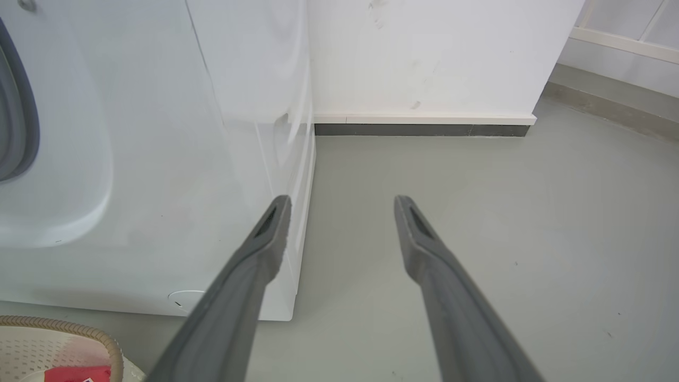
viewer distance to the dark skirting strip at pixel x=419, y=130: 0.820 metres.
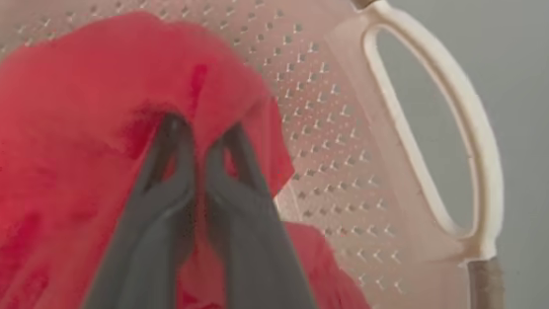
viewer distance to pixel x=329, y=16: 0.239 metres.
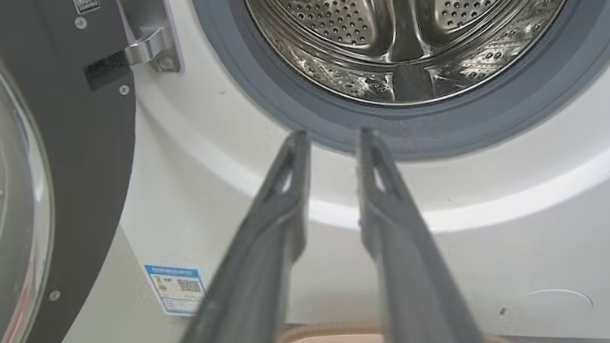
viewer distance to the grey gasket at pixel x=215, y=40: 0.326 metres.
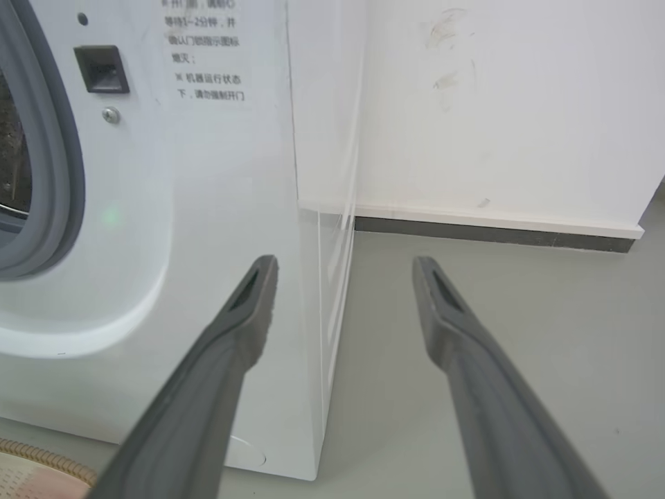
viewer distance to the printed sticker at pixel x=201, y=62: 0.137 metres.
